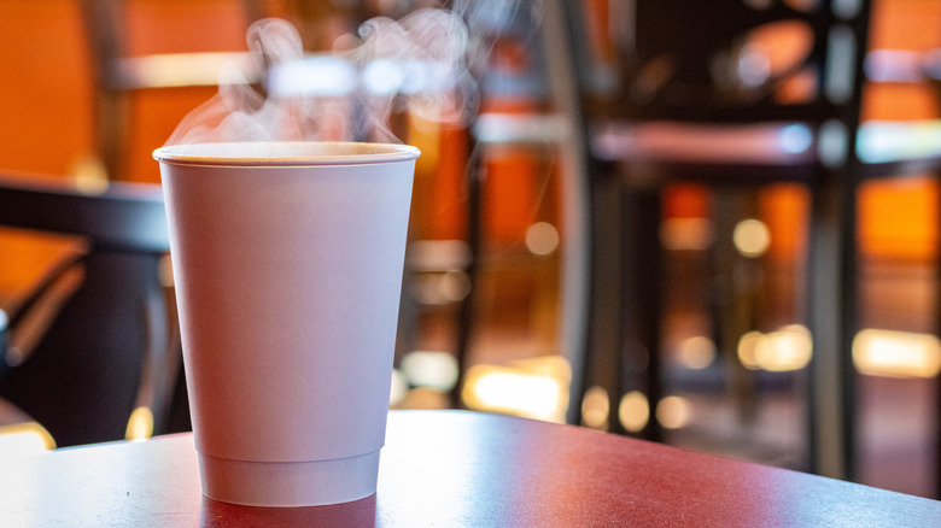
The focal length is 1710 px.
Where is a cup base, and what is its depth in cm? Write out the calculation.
Location: (288, 481)
Endpoints: (203, 482), (377, 479)
Apparent span = sqrt((377 - 203)**2 + (482 - 479)**2) = 174 px
Actual span ~ 5.7 cm
Depth = focal length * actual span / apparent span = 1710 * 5.7 / 174 = 56.0 cm
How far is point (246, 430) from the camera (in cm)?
56.4
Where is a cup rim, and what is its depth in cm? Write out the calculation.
Location: (284, 153)
Endpoints: (153, 153), (419, 151)
Apparent span = sqrt((419 - 153)**2 + (153 - 151)**2) = 266 px
Actual span ~ 9.3 cm
Depth = focal length * actual span / apparent span = 1710 * 9.3 / 266 = 59.8 cm
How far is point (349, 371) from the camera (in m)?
0.565
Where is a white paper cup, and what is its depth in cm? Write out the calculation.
Location: (288, 312)
Endpoints: (288, 142), (288, 504)
Apparent span = 504 - 142 = 362 px
Actual span ~ 11.8 cm
Depth = focal length * actual span / apparent span = 1710 * 11.8 / 362 = 55.7 cm
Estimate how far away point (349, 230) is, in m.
0.555
